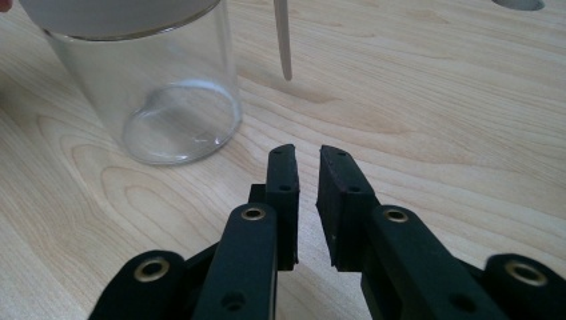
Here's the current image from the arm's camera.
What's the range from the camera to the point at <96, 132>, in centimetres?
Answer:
The point at <96, 132> sits about 17.9 centimetres away.
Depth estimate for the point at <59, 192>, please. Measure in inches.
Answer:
5.9 inches.
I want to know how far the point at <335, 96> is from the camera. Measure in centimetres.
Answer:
Maybe 19.9 centimetres.
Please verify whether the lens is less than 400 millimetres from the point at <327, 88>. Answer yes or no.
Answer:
yes
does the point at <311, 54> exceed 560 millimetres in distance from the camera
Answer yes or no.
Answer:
no
